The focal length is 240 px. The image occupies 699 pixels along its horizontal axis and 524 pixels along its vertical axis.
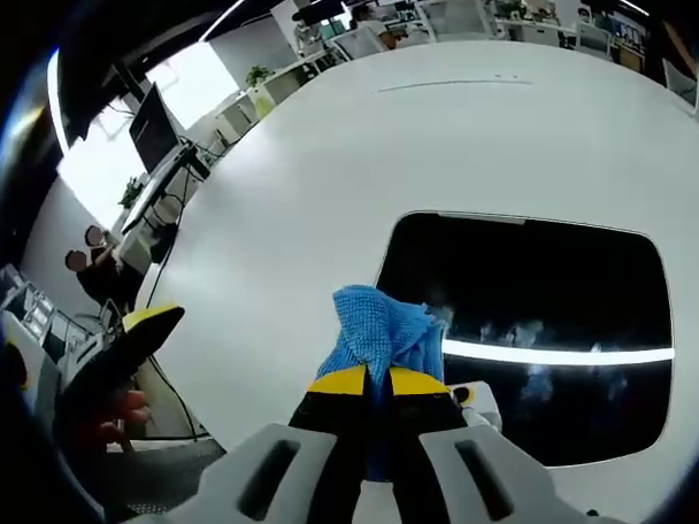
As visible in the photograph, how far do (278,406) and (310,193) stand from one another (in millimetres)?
220

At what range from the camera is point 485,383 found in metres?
0.103

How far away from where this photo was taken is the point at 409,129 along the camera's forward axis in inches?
10.58

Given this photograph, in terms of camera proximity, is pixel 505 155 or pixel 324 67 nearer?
pixel 505 155

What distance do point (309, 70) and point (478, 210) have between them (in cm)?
429.1

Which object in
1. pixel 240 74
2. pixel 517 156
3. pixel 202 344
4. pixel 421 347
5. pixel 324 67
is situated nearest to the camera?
pixel 421 347

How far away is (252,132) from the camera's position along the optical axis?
63.4 centimetres

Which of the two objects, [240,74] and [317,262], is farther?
[240,74]

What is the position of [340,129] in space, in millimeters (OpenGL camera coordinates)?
(-16, 213, -347)

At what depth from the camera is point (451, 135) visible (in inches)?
9.08

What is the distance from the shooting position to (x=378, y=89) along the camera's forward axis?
0.415 metres

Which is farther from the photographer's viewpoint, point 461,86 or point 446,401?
point 461,86

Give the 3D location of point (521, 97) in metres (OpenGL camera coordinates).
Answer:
(0.254, 0.250, -0.230)

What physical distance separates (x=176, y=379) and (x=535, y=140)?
0.487 m

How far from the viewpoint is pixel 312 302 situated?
0.185m

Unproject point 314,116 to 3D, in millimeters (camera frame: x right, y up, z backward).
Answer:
(-79, 312, -449)

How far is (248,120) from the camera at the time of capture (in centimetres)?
367.8

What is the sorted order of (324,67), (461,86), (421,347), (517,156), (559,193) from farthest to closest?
(324,67)
(461,86)
(517,156)
(559,193)
(421,347)

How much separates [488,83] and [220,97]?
196.70 inches

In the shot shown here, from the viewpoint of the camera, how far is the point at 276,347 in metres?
0.176

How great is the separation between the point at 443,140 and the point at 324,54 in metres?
3.920

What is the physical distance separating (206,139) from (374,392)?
16.432 feet

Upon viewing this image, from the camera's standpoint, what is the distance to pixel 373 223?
203 millimetres
